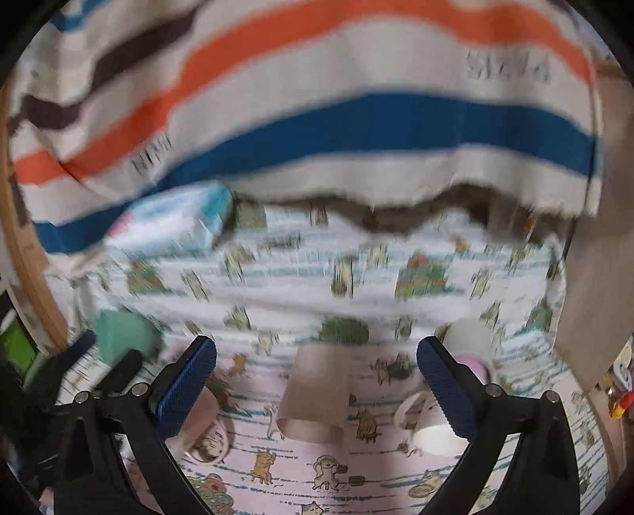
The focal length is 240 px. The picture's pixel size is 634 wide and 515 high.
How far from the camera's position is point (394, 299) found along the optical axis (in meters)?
0.298

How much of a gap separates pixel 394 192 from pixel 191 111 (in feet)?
0.902

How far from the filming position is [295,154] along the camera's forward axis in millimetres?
265

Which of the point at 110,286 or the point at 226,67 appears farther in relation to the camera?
the point at 110,286

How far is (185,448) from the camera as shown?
17.6 cm

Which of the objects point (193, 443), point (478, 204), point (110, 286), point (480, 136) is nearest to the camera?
point (193, 443)

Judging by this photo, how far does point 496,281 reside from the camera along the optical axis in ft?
0.944

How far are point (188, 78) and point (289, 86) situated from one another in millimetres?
146

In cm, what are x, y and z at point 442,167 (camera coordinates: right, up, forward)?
(12.9, 10.3, 21.1)

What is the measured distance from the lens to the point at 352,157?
222 mm

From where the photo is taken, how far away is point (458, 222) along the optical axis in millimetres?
324

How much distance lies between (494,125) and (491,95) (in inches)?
1.57

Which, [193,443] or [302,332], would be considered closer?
[193,443]

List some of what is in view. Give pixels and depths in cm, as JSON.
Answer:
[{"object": "beige cup", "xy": [317, 392], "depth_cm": 21.5}, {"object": "pink mug", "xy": [201, 428], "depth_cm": 19.9}, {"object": "green cup", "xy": [123, 337], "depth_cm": 27.3}]

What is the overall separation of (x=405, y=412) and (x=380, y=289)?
0.506 ft

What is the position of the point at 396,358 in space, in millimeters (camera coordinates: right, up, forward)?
(112, -129, 317)

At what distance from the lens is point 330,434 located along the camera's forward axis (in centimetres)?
22.9

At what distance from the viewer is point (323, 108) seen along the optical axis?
0.715 feet
